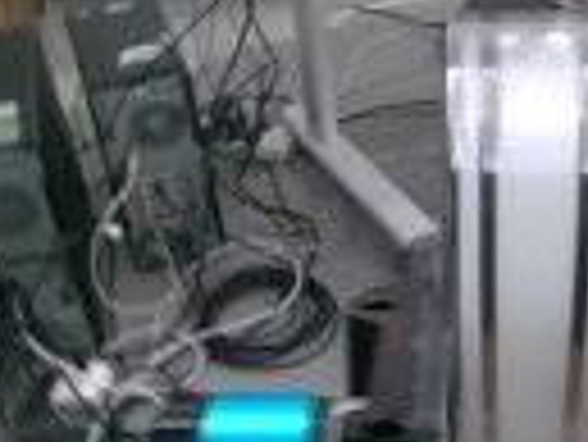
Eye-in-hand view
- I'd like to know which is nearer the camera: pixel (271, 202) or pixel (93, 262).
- Pixel (93, 262).
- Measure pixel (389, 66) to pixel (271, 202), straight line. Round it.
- 64 cm.
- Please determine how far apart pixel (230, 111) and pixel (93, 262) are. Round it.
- 59 cm.
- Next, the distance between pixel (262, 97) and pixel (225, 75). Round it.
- 19 cm.
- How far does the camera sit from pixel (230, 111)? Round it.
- 205 cm.
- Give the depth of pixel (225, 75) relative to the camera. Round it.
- 228 cm.
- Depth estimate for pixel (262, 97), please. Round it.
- 213 cm.
